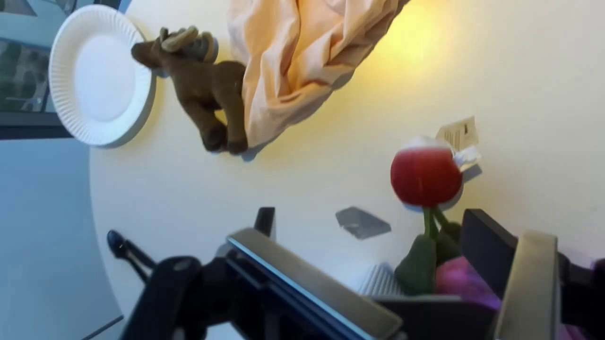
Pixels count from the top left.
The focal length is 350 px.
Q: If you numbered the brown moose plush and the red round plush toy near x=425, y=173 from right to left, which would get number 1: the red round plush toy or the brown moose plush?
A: The red round plush toy.
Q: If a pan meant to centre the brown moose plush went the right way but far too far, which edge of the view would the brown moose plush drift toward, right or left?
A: Right.
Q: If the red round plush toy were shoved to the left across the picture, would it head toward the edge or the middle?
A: The middle.
